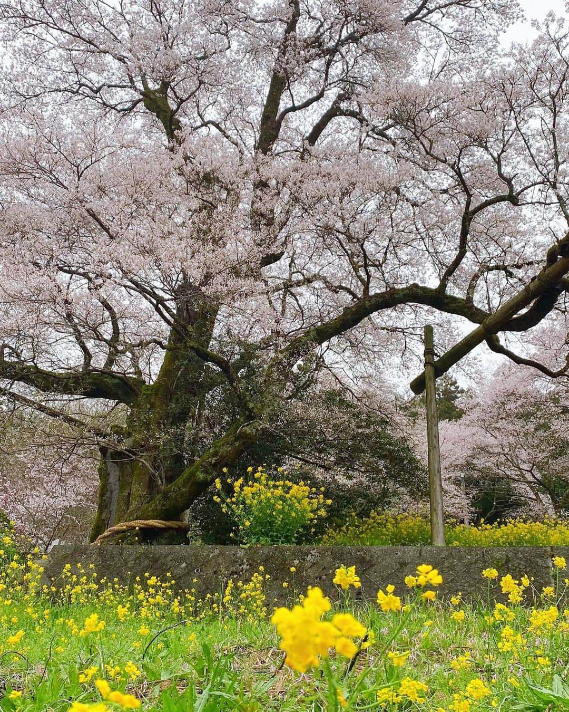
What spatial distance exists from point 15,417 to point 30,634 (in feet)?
14.5

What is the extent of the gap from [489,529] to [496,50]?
896cm

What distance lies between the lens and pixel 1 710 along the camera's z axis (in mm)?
1609

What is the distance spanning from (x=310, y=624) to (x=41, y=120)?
9.47m

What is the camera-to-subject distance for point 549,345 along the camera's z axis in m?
12.0

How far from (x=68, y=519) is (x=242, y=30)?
42.3 ft

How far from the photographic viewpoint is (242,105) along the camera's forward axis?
34.9 feet

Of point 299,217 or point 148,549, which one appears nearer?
point 148,549

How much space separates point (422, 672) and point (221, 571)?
3472 mm

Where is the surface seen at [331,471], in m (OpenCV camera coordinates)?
(0.70, 1.70, 7.81)

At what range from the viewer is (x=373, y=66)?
10.3 meters

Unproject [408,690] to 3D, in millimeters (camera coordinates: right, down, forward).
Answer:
(287, 777, 1228)

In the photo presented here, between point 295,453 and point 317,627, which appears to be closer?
point 317,627

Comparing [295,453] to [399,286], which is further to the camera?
[399,286]

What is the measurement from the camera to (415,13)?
10.2 meters

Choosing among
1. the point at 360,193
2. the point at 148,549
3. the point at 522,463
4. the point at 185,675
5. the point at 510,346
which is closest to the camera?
the point at 185,675

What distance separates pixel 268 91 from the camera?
10.2 metres

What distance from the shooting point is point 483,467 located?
14922mm

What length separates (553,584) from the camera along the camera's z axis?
14.4 feet

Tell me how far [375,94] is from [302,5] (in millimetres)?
4419

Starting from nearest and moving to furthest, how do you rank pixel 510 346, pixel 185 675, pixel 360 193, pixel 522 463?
pixel 185 675 → pixel 360 193 → pixel 510 346 → pixel 522 463

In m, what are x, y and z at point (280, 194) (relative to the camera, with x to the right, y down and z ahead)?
(-0.07, -2.66, 8.72)

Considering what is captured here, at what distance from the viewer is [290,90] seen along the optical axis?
9.74 m
